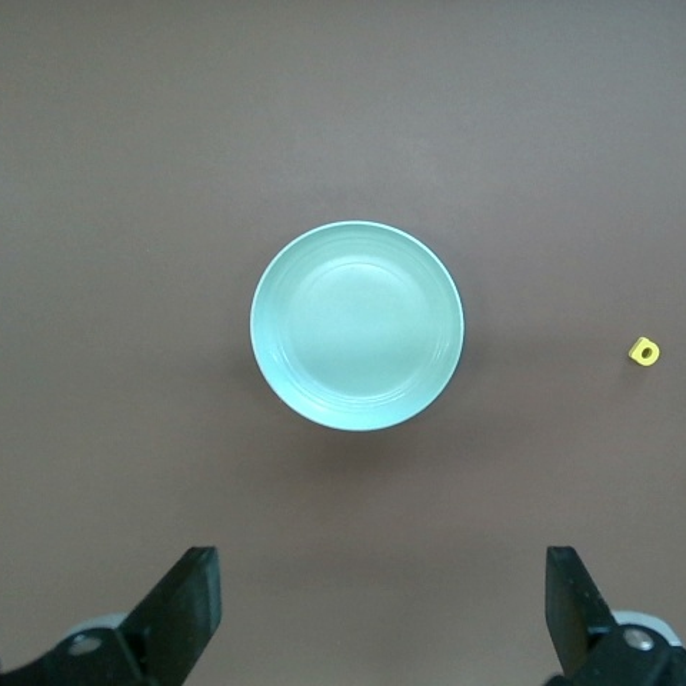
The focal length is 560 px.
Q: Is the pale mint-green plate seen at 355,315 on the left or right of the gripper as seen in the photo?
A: left
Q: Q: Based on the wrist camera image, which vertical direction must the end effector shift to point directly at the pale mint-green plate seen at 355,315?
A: up
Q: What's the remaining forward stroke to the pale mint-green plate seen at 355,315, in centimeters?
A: 37.4 centimetres
